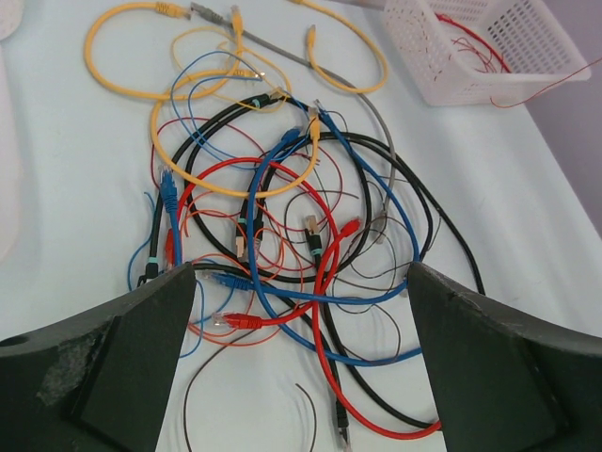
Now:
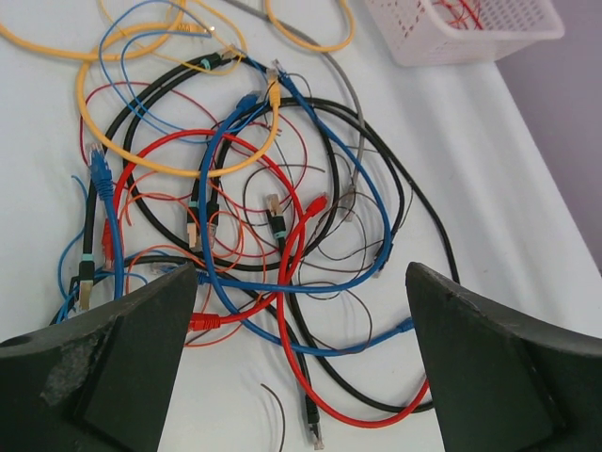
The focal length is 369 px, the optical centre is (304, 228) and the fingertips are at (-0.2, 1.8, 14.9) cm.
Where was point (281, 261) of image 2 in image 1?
[317, 275]
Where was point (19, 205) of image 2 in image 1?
[101, 215]
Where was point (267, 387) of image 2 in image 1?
[302, 388]
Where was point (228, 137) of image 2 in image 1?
[273, 165]
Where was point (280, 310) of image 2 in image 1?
[315, 319]
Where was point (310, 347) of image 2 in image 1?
[342, 356]
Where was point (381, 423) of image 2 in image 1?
[407, 435]
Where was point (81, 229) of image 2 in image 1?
[148, 237]
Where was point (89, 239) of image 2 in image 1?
[155, 245]
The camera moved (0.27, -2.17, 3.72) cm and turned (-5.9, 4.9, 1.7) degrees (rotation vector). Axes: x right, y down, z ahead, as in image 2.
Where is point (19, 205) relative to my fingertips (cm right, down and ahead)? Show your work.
Same point in image 1: (101, 215)
Lens distortion: small
Corrected for the turn = (101, 215) rotated by (5.9, -4.9, -1.7) degrees = (55, 182)
Disparity in x = 55 - 19 = 36 px
Pixels from centre = 55 - 304 = -249 px
Depth = (focal length · move right - pixels from centre · move ahead) / disparity = (369 · 0.27 - (-249) · 3.72) / 36 = (99.63 - (-926.28)) / 36 = 1025.91 / 36 = 28.5 cm
Right of the camera ≈ -22.3 cm
Down from the camera ≈ -1.8 cm
Offset = (right, down, depth) - fingertips = (-22.3, -1.8, 28.5) - (-0.2, 1.8, 14.9) = (-22.1, -3.6, 13.6) cm
Would the fingertips close on that exact spot? no
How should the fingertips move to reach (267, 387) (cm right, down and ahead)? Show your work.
Same point in image 1: (302, 388)
Lens distortion: small
Corrected for the turn = (302, 388) rotated by (5.9, -4.9, -1.7) degrees = (275, 346)
Disparity in y = 346 - 387 = -41 px
Pixels from centre = 346 - 228 = 118 px
Depth = (focal length · move down - pixels from centre · move ahead) / disparity = (369 · (-2.17) - 118 · 3.72) / (-41) = (-800.73 - 438.96) / (-41) = -1239.69 / (-41) = 30.2 cm
Right of the camera = (x - centre x) · depth / focal length = (267 - 304) · 30.2 / 369 = -3.0 cm
Down from the camera = (y - centre y) · depth / focal length = (387 - 228) · 30.2 / 369 = 13.0 cm
Offset = (right, down, depth) - fingertips = (-3.0, 13.0, 30.2) - (-0.2, 1.8, 14.9) = (-2.8, 11.2, 15.3) cm
Would the fingertips close on that exact spot? no
